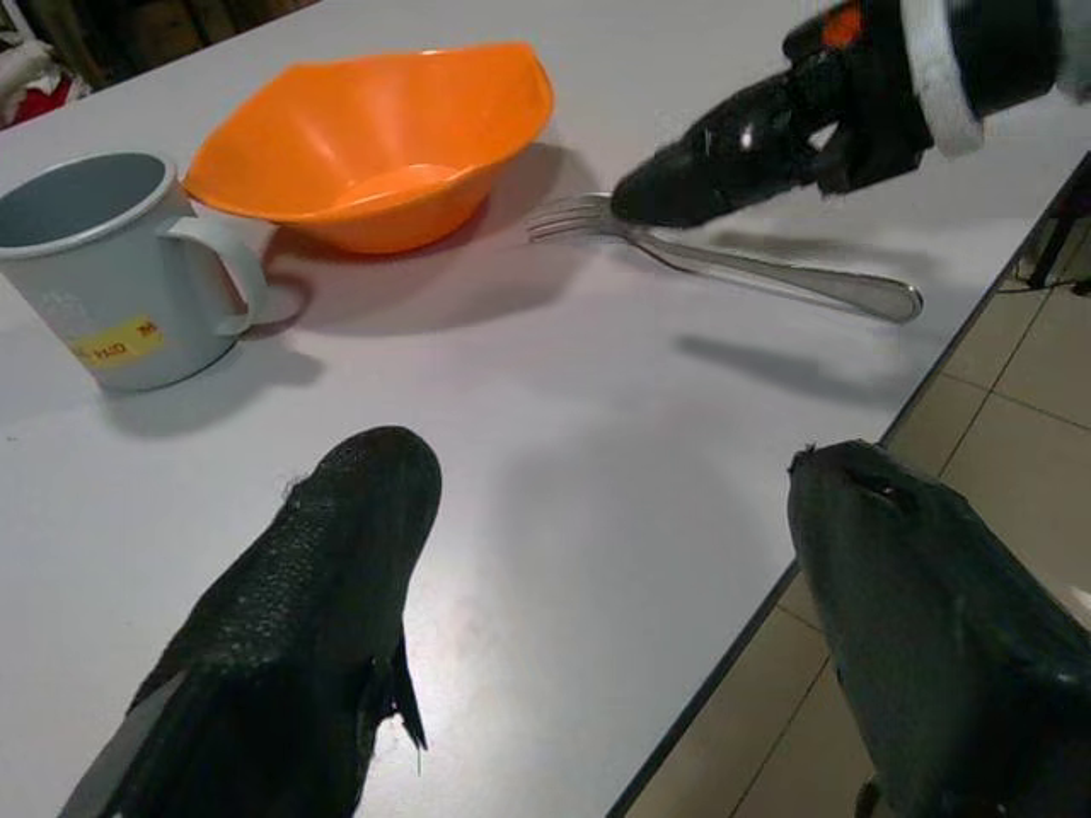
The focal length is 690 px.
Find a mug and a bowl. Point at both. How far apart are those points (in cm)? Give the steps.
Mug: at (103, 263), depth ≈ 25.3 cm
Bowl: at (377, 144), depth ≈ 40.1 cm
Offset in the image plane ≈ 12.0 cm
Depth offset = 40.1 − 25.3 = 14.8 cm
Distance = √(offset in the image plane² + depth offset²) = √(12.0² + 14.8²) = 19.1 cm
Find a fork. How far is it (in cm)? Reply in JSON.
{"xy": [767, 275], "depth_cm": 30.6}
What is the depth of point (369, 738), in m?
0.072
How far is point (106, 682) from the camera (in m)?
0.216
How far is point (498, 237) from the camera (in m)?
0.357
